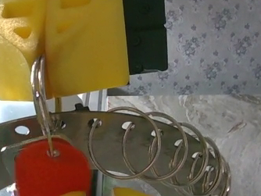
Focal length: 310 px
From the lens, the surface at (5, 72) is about 9.3 centimeters away.
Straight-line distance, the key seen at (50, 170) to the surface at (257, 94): 70.4 centimeters.
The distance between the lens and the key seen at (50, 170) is 10.1 centimeters.
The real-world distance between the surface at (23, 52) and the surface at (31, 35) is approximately 0.7 centimeters.
